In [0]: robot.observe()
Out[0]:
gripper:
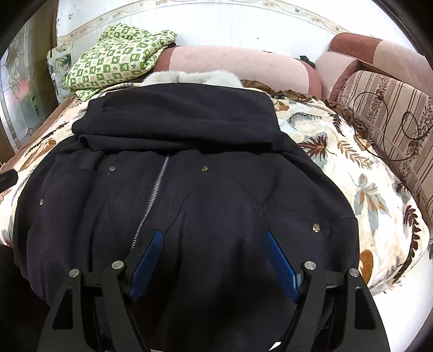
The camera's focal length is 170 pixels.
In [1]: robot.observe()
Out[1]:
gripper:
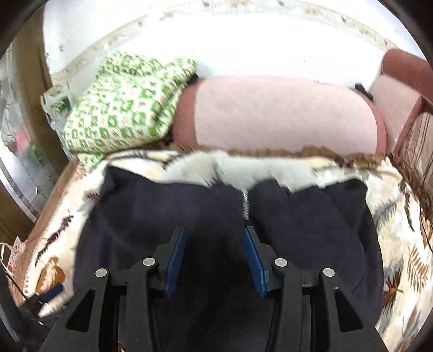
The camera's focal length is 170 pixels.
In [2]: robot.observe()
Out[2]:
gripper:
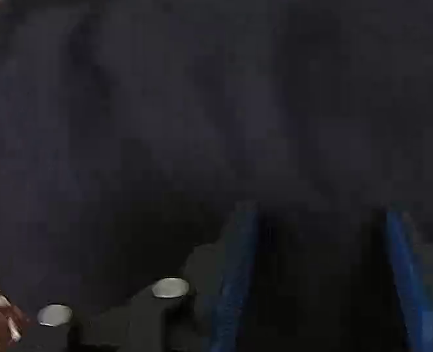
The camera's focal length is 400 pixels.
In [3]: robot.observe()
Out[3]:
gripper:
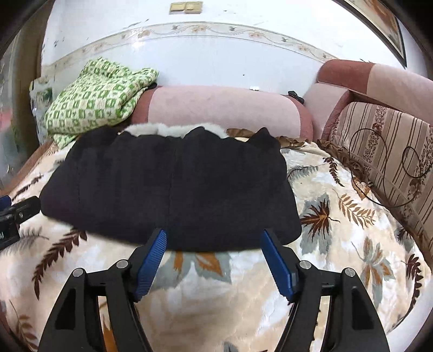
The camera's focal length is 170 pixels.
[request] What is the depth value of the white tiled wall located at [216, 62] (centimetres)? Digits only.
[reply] 68.4
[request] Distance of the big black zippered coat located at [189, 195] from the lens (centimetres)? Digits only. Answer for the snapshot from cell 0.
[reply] 17.9
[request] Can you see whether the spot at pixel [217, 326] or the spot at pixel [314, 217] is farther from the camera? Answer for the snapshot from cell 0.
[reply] spot at pixel [314, 217]
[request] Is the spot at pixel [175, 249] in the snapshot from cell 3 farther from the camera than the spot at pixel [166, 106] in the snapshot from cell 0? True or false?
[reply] False.
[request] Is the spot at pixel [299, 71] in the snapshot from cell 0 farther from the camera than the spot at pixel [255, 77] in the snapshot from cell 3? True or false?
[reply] False.
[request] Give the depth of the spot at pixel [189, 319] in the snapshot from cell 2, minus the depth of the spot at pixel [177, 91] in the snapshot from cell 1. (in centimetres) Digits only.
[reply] -37.7
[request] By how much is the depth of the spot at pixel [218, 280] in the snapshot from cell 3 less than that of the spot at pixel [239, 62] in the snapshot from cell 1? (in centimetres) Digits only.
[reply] 33.1
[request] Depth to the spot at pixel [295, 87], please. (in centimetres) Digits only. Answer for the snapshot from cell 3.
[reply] 76.0
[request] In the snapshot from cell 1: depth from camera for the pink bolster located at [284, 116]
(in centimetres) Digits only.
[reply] 39.6
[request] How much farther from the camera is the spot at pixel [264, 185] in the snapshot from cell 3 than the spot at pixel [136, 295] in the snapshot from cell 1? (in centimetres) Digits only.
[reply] 17.1
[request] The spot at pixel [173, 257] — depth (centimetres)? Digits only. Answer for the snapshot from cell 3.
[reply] 21.8
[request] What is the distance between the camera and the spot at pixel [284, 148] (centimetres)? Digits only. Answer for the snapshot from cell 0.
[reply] 25.0
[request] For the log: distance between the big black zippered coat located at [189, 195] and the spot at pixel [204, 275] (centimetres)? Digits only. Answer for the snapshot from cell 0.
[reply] 8.7
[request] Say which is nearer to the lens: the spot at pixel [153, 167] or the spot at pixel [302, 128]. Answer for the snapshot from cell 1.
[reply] spot at pixel [302, 128]
